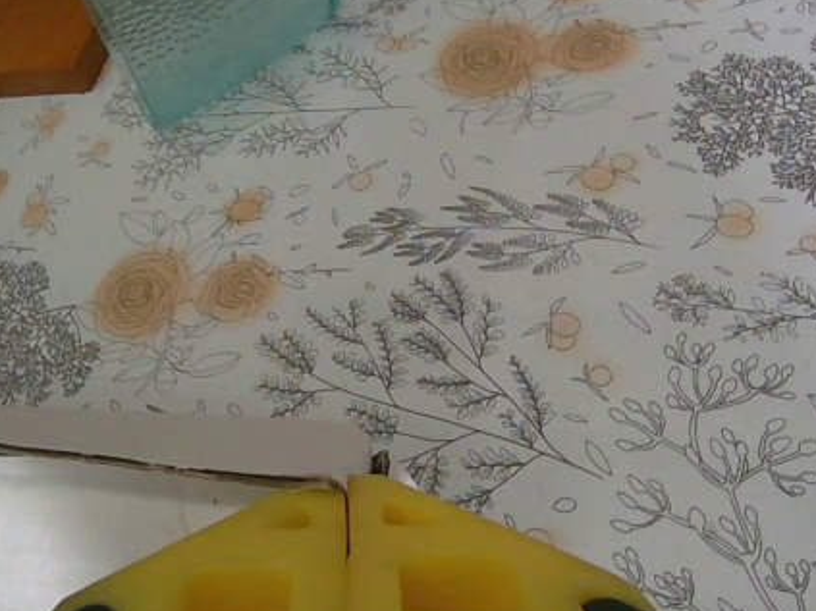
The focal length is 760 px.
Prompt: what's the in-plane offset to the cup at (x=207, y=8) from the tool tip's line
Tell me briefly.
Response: Translate 5.1 centimetres to the left and 2.7 centimetres up.

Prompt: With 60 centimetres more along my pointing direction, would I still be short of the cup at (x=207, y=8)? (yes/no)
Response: no

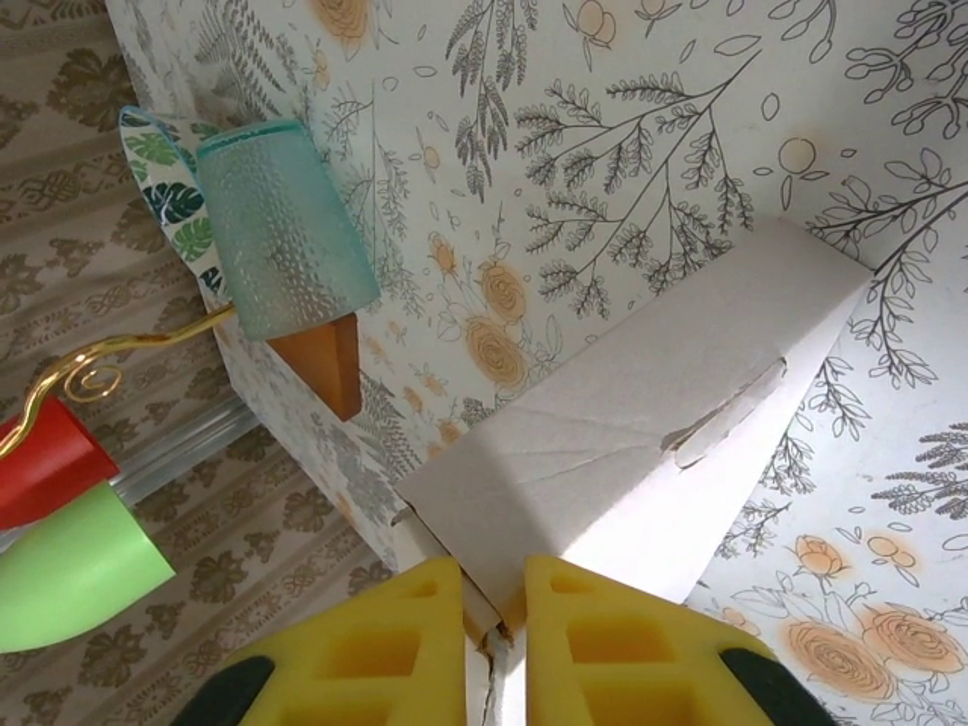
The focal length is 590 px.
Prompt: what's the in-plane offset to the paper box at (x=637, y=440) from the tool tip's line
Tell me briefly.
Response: Translate 2.8 centimetres to the right and 0.9 centimetres up.

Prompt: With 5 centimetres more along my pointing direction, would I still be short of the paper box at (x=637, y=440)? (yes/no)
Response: no

